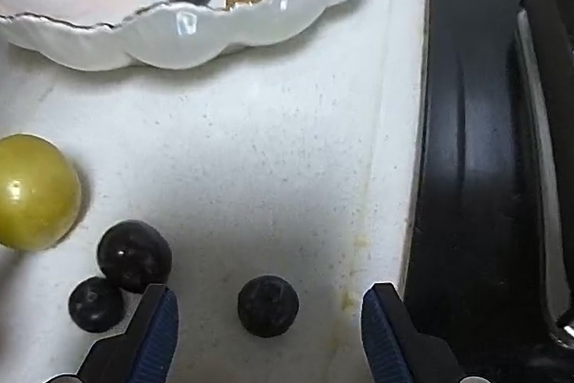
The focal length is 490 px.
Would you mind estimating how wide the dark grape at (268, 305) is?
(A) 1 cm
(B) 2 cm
(B)

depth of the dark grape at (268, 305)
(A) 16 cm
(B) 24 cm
(A)

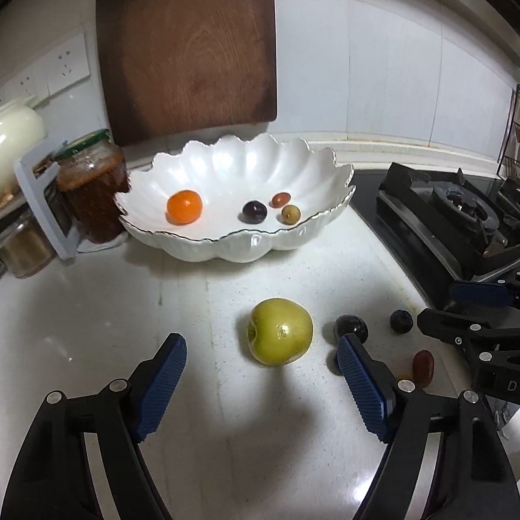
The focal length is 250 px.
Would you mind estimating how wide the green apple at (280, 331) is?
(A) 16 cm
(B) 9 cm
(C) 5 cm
(C)

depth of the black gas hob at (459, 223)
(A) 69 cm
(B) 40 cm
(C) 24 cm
(C)

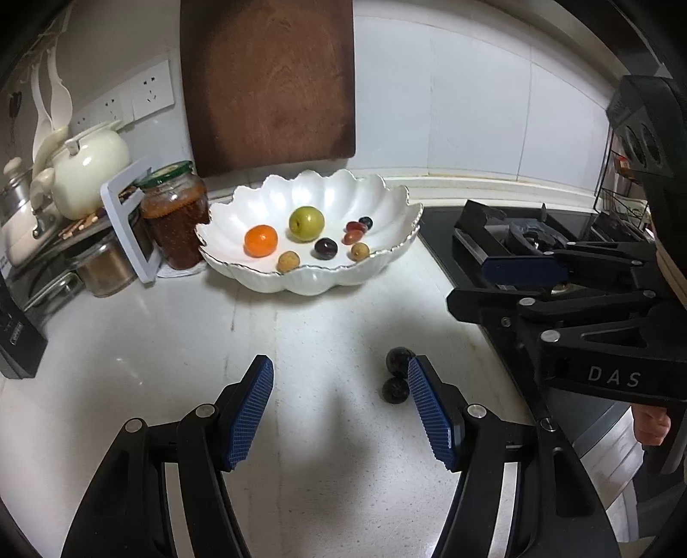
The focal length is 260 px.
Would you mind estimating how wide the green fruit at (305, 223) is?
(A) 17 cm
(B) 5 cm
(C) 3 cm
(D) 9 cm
(B)

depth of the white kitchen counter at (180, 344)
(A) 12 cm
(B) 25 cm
(B)

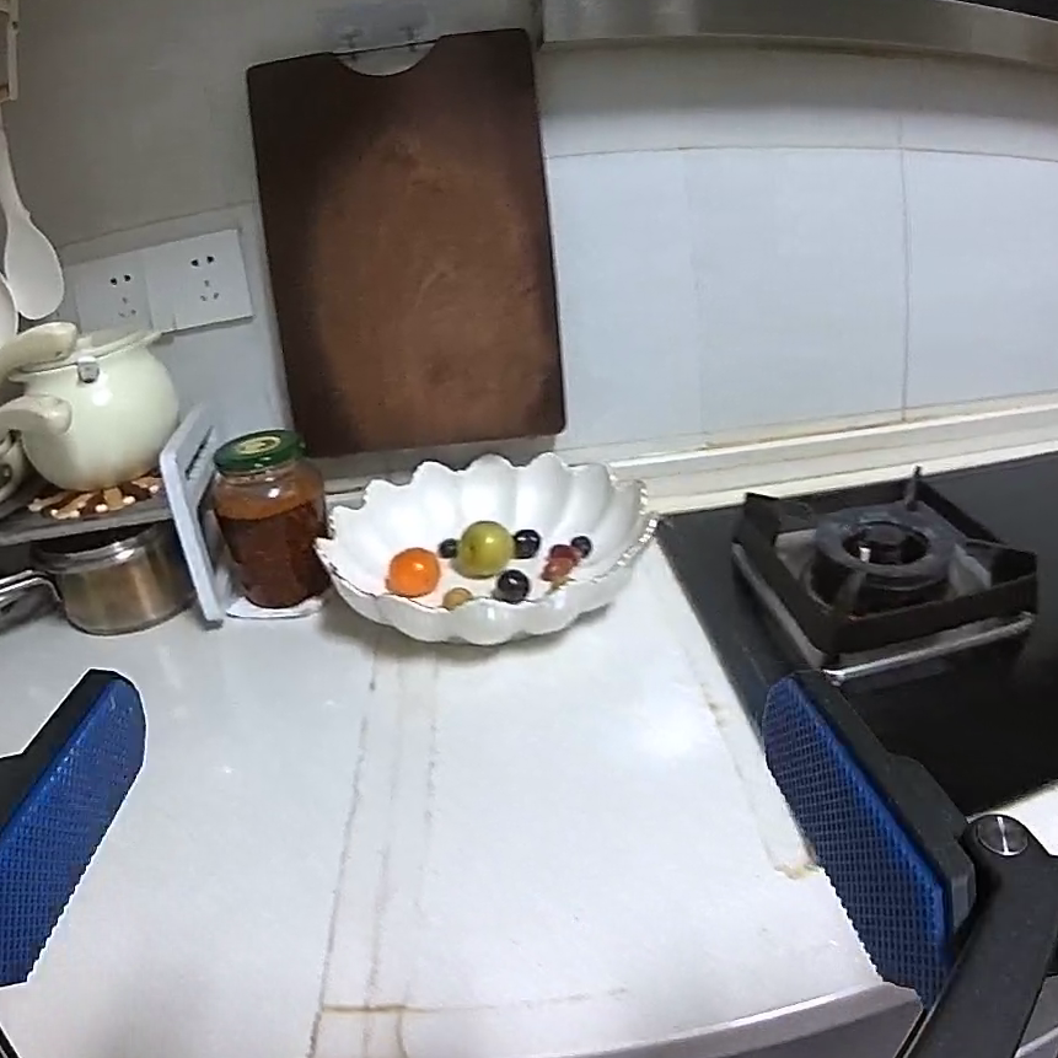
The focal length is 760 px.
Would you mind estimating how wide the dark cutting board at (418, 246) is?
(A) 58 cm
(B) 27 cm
(B)

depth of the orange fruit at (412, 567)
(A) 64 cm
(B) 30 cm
(A)

